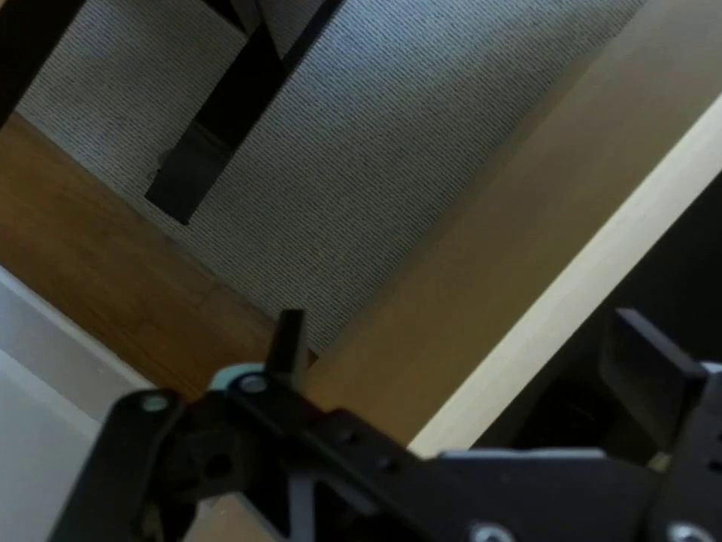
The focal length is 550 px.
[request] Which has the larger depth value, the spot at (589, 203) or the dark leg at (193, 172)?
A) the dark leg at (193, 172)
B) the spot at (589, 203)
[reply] A
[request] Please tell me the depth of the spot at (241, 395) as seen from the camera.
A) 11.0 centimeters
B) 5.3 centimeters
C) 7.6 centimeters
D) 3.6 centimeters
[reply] A
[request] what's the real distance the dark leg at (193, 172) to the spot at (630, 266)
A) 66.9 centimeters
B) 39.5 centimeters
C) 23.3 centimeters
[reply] A
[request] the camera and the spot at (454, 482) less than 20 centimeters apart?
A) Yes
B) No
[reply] A
